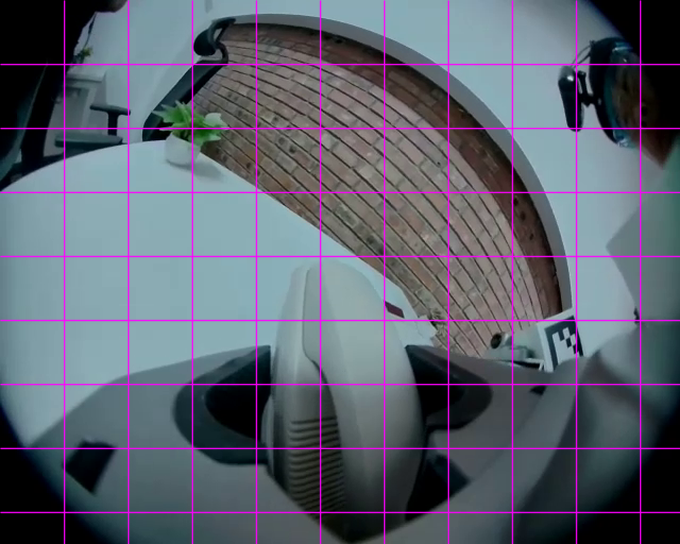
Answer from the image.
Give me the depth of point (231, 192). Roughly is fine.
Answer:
22 cm
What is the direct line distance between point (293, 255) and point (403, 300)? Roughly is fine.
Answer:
38 cm
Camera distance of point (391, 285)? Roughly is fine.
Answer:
52 cm
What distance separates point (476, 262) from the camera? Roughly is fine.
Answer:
55 cm
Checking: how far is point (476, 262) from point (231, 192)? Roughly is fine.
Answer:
82 cm
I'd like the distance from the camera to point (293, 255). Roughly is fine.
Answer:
24 cm
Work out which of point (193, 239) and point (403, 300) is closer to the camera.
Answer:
Point (193, 239)
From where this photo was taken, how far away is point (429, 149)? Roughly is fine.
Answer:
46 cm
